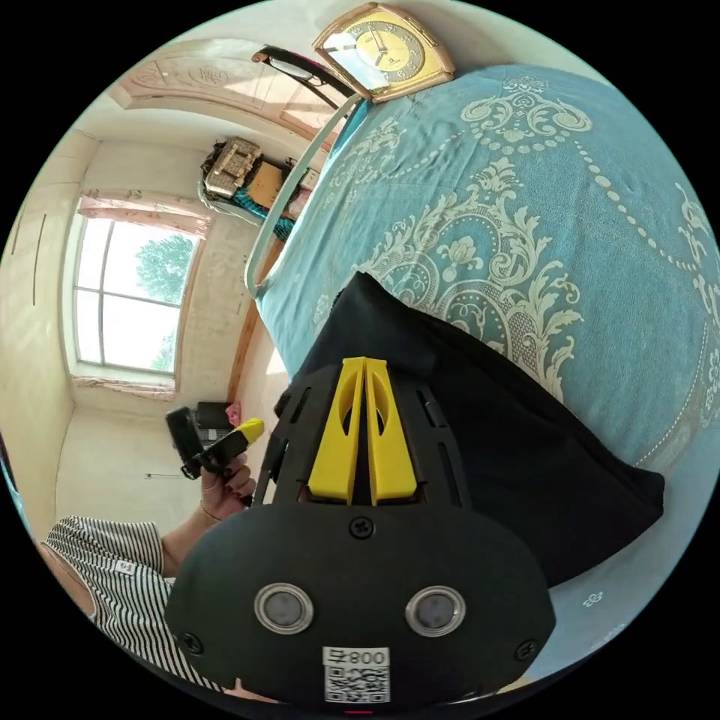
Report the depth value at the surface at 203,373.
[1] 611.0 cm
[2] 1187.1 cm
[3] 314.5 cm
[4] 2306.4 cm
3
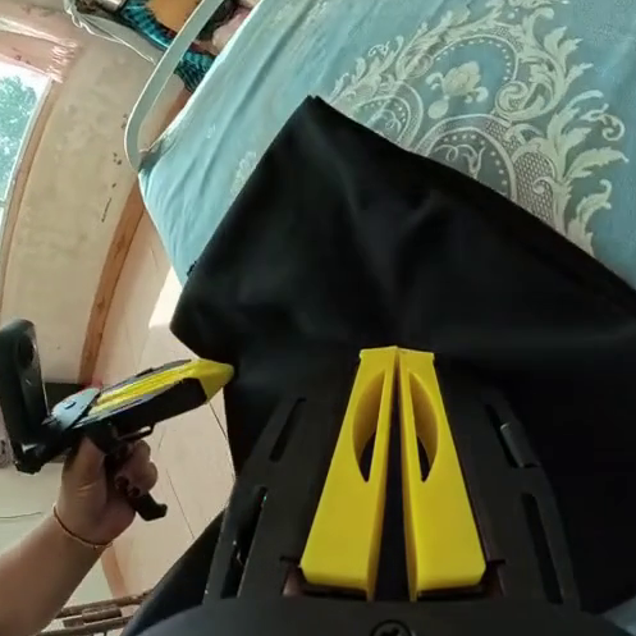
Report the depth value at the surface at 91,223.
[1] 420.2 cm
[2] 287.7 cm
2
